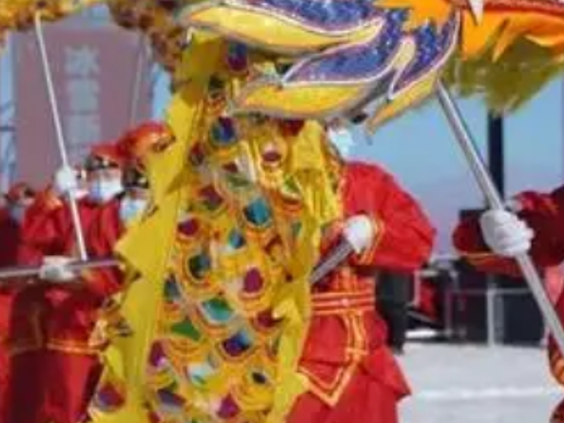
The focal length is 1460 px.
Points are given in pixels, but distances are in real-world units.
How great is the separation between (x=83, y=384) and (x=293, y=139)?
3.28m

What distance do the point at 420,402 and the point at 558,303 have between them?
6.39 meters

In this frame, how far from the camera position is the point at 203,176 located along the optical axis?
257 centimetres

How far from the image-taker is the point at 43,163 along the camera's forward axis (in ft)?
36.8

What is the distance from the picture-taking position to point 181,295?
102 inches

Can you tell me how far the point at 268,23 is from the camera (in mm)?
2232

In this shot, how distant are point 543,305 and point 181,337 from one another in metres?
0.67

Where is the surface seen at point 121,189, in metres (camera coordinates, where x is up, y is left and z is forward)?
(0.09, 0.63, 5.77)

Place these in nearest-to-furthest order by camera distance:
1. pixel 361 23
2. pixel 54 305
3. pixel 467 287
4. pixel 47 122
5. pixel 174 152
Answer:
1. pixel 361 23
2. pixel 174 152
3. pixel 54 305
4. pixel 47 122
5. pixel 467 287

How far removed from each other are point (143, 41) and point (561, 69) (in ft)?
7.89

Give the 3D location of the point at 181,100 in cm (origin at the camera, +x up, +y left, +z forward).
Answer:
(20, 18, 257)

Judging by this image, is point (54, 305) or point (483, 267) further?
point (54, 305)

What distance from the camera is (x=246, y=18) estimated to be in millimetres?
2234

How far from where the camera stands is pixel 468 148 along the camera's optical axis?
2222mm

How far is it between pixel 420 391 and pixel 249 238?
24.2 ft

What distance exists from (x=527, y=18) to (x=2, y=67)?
320 inches

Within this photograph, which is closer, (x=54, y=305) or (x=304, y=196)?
(x=304, y=196)

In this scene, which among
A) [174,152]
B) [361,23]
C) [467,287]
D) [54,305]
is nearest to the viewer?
[361,23]

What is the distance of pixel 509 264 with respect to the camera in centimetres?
278

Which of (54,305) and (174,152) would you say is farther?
(54,305)

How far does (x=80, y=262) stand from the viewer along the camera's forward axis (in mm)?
4151

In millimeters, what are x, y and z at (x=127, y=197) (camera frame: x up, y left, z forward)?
(51, 559, 5332)

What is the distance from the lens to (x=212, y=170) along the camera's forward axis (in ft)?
8.41
